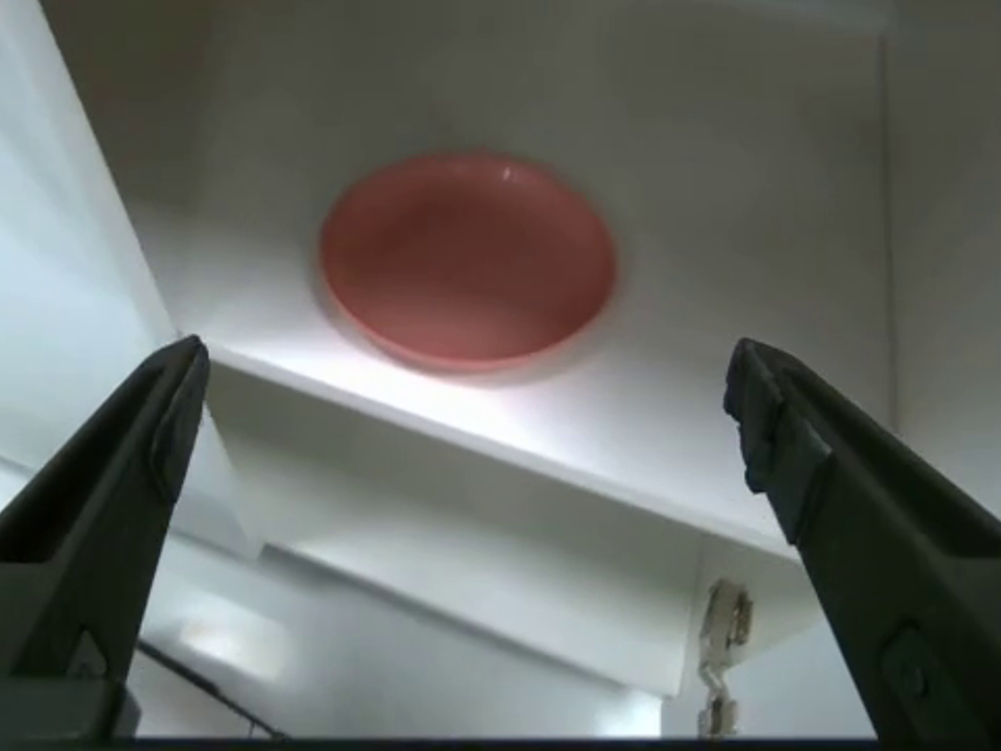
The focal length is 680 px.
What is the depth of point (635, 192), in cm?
41.7
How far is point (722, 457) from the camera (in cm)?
32.5
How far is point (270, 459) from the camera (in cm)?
62.6
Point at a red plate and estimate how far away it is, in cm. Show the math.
Pixel: (466, 247)
Edges: (322, 262), (614, 262)
Size in the image = 614 − 322 = 292 px
Physical size ≈ 15.6 cm
Distance = focal length × physical size ÷ size in the image = 680 × 15.6 ÷ 292 = 36.3 cm
